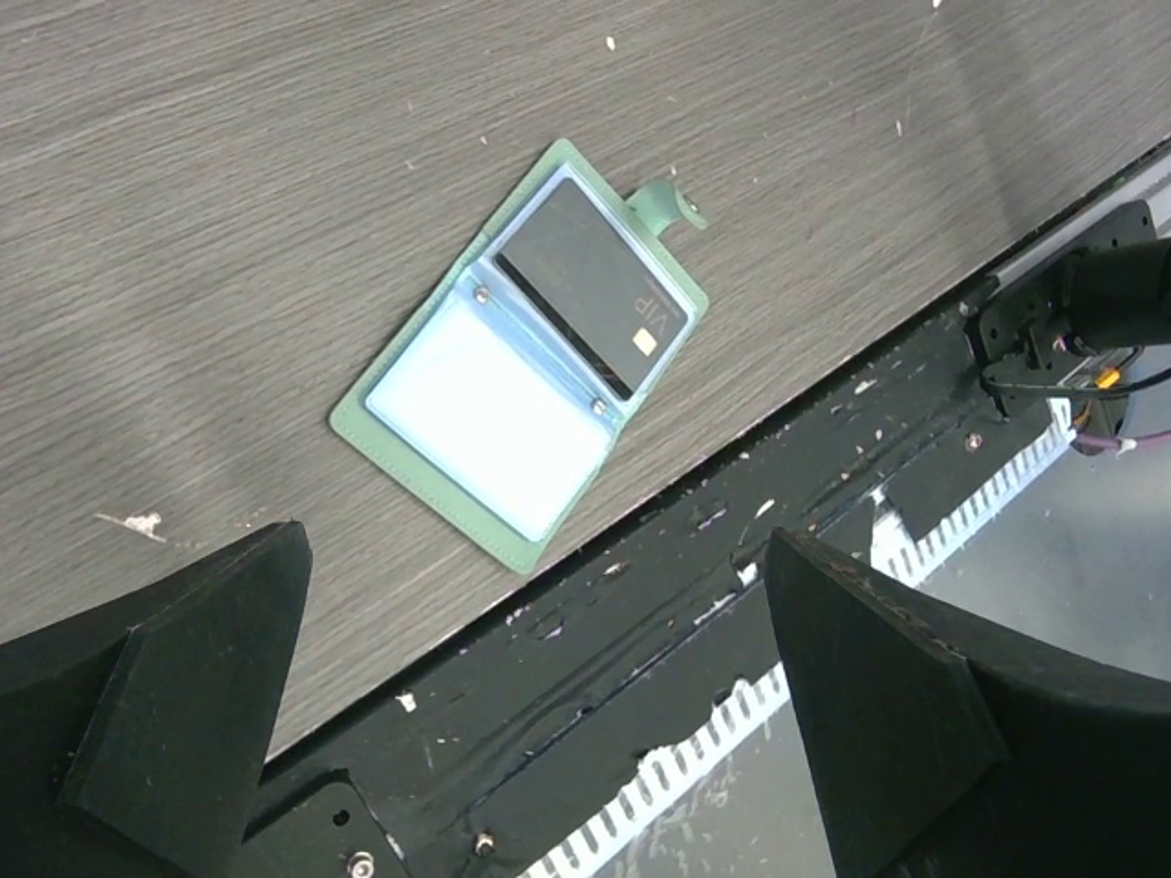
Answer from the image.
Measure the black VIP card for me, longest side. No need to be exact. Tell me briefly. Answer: My estimate is 3 in.
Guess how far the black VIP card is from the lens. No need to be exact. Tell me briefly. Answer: It's 13 in away.
